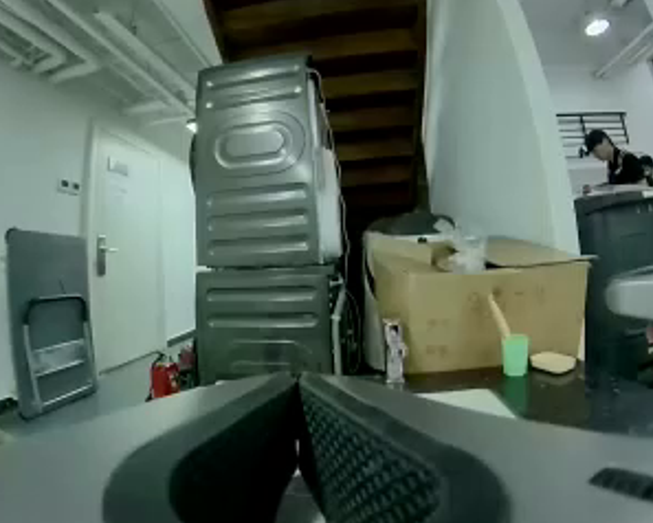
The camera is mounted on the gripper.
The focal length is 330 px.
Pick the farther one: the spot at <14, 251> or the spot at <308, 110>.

The spot at <14, 251>

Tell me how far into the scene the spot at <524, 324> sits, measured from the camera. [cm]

83 cm

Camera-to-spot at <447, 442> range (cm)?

7 cm

